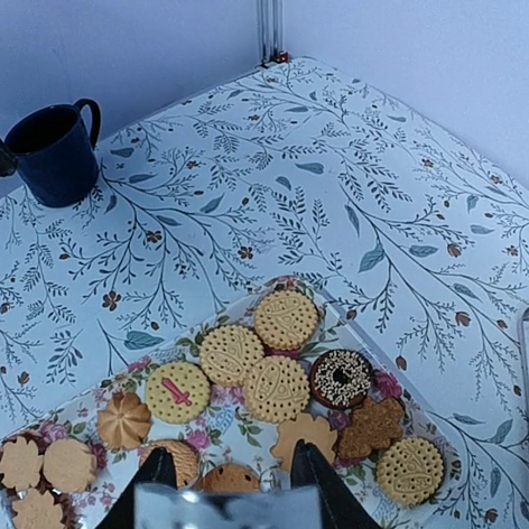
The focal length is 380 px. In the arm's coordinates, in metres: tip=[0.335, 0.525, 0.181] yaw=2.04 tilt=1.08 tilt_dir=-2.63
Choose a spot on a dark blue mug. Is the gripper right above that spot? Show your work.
Dark blue mug: at (59, 151)
Going straight down, the gripper lands at: (251, 489)
Gap right in the image ≈ -0.172 m
Gap up in the image ≈ 0.281 m
Image right, in the arm's axes = (cos(yaw), sin(yaw)) = (cos(2.04), sin(2.04)) = (-0.452, 0.892)
Image up, in the arm's axes = (-sin(yaw), cos(yaw)) = (-0.892, -0.452)
Move = gap right × image right + gap up × image up = -0.172 × (-0.452, 0.892) + 0.281 × (-0.892, -0.452) = (-0.173, -0.280) m
Target = tip + move = (0.335, 0.525) + (-0.173, -0.280) = (0.162, 0.245) m
Distance to move = √((-0.173)² + (-0.280)²) = 0.329 m
Lined up (within 0.02 m)? 0.329 ≥ 0.02, so no
